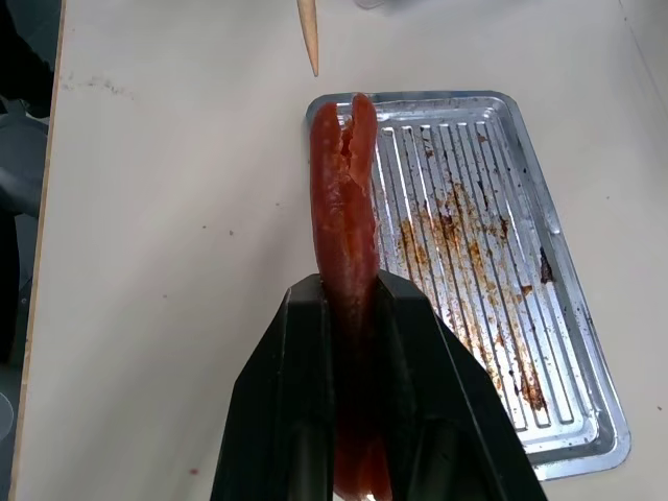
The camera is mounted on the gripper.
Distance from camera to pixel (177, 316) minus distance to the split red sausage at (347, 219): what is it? Depth-wise, pixel (177, 316) exceeds the split red sausage at (347, 219) by 13.3 cm.
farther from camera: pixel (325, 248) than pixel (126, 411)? No.
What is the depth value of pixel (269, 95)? The depth of pixel (269, 95) is 26.0 cm.
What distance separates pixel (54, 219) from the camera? The distance from the camera to pixel (54, 219) is 23.2 cm.
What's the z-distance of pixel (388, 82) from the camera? Seen from the camera, pixel (388, 82) lies at a depth of 26.6 cm.
